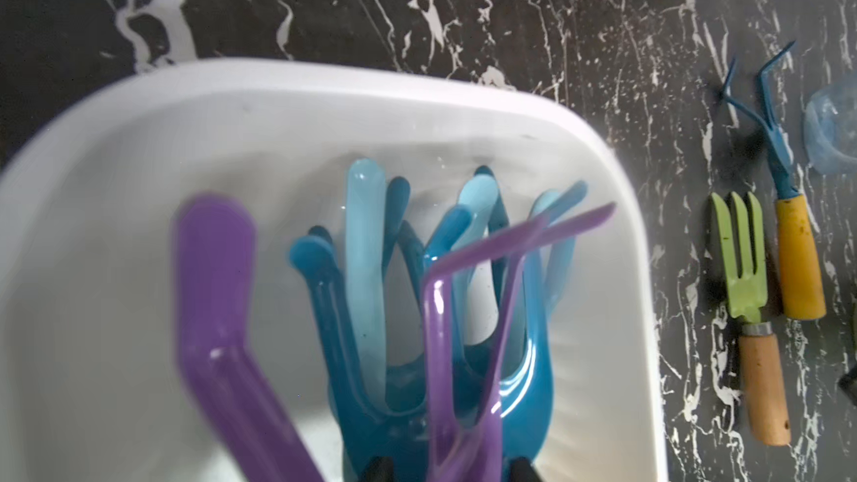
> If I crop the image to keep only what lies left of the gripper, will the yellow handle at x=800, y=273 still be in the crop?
No.
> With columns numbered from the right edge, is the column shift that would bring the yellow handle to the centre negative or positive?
Positive.
